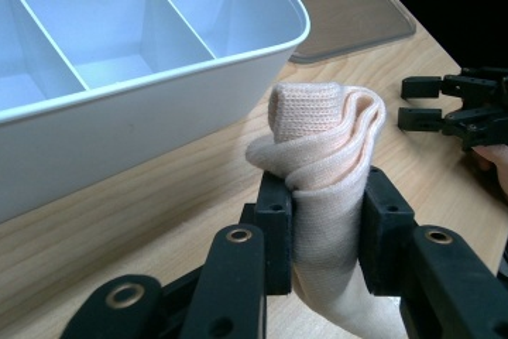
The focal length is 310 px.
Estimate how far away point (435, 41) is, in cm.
49.0
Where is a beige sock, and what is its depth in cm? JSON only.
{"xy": [325, 116], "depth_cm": 8.3}
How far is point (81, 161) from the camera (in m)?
0.123
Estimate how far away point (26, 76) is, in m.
0.157
